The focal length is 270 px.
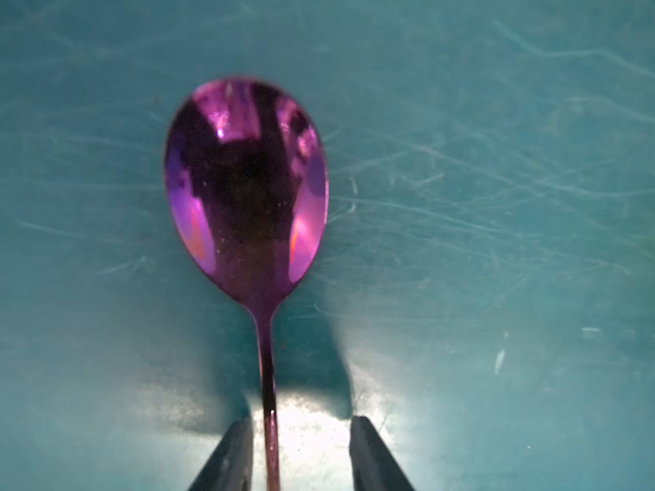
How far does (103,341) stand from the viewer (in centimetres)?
7.8

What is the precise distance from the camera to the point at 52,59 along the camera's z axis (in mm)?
63

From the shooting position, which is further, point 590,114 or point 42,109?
point 590,114

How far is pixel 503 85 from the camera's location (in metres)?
0.085

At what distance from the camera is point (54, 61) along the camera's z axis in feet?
0.206

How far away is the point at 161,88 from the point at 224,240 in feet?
0.132

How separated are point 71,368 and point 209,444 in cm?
5.1

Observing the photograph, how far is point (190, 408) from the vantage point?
0.088 m

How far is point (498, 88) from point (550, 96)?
0.016 metres

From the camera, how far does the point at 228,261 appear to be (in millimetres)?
72

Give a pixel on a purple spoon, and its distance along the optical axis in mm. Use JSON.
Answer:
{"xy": [246, 182], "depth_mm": 68}

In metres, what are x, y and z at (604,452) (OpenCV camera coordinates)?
(0.120, 0.085, 0.129)

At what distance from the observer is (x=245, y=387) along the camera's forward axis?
0.090 metres

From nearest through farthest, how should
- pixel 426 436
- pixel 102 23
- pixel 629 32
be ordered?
pixel 102 23 → pixel 629 32 → pixel 426 436

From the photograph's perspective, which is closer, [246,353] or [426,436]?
[246,353]

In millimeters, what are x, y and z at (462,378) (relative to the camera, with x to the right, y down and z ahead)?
(50, 47, 106)

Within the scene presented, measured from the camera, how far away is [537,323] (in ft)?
0.346
